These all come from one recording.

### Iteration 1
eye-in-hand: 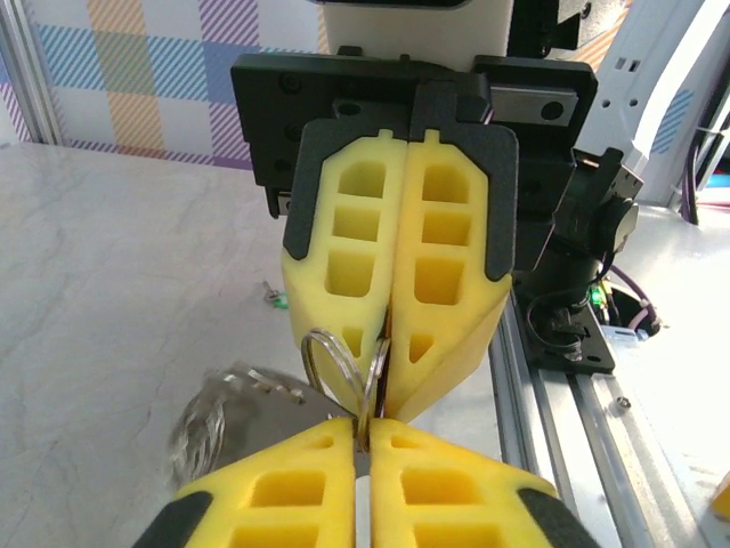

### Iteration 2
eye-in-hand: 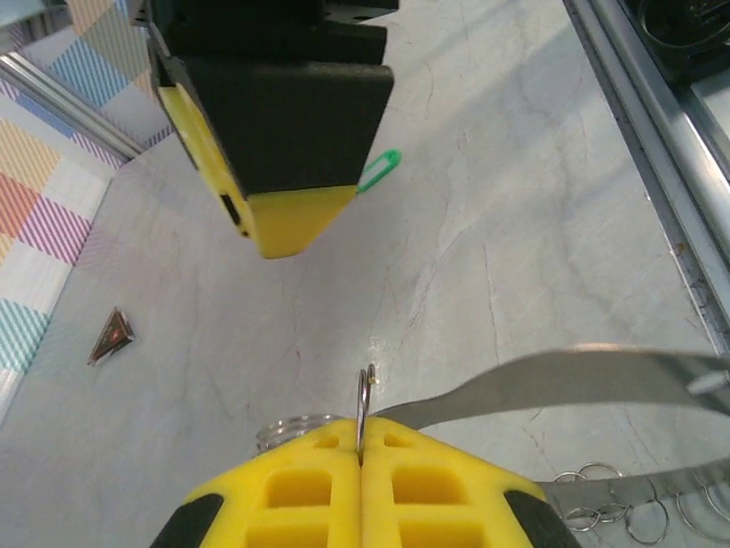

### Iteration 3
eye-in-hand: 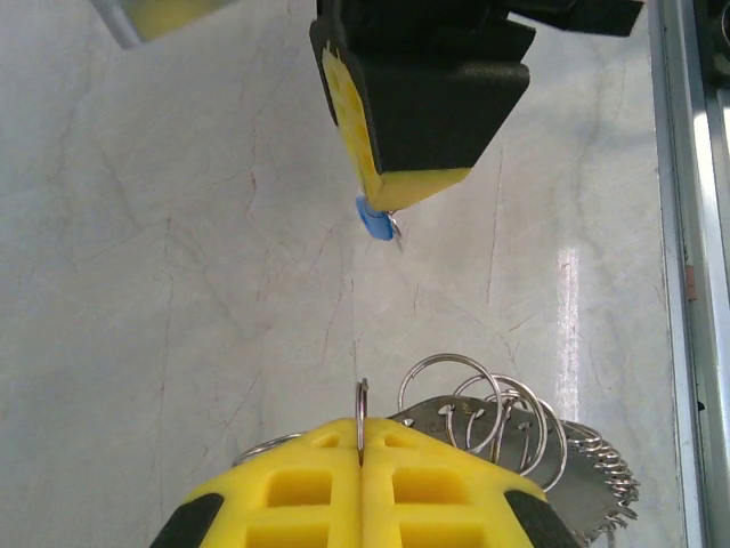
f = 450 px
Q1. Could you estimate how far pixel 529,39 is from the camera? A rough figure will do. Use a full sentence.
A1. Relative to the camera, pixel 529,39 sits at a depth of 13 centimetres.

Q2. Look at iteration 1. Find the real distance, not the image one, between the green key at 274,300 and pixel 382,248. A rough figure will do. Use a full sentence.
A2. A straight line from the green key at 274,300 to pixel 382,248 would be 32 centimetres long.

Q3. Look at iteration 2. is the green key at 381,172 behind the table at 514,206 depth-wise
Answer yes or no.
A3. yes

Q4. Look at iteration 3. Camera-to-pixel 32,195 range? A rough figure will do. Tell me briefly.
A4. Looking through the camera, pixel 32,195 is about 27 centimetres away.

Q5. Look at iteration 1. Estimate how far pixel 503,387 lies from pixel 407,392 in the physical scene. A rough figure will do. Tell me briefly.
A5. The distance of pixel 407,392 from pixel 503,387 is about 29 centimetres.

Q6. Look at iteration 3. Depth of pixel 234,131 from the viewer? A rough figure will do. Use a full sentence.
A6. The distance between the camera and pixel 234,131 comes out to 28 centimetres.

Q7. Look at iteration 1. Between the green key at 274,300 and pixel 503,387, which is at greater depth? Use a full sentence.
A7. Ranking the green key at 274,300 and pixel 503,387 by depth, the farther comes out as the green key at 274,300.

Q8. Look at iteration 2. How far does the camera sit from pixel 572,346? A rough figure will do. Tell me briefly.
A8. From the lens, pixel 572,346 is about 22 centimetres away.

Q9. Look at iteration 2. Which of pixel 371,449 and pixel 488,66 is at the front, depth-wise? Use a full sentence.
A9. When pixel 371,449 and pixel 488,66 are compared by distance to the camera, the closer is pixel 371,449.

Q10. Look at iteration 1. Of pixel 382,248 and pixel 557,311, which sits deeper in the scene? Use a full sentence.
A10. Of pixel 382,248 and pixel 557,311, the one farther from the camera is pixel 557,311.

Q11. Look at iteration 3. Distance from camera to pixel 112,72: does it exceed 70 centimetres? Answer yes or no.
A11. no

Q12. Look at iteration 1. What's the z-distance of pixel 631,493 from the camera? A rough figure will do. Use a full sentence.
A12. Seen from the camera, pixel 631,493 lies at a depth of 27 centimetres.

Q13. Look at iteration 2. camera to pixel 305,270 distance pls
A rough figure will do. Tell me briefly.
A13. Looking through the camera, pixel 305,270 is about 37 centimetres away.

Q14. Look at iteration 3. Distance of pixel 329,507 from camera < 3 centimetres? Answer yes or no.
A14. no

